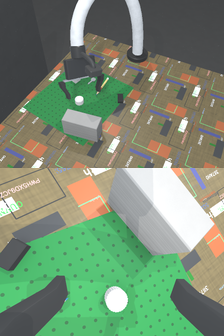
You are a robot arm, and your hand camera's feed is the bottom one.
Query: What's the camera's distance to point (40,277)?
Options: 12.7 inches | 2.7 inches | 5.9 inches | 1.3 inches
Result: 5.9 inches
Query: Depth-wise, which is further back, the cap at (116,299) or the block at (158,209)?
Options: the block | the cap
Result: the cap
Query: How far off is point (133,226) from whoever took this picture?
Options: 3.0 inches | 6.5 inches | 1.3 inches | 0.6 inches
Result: 6.5 inches
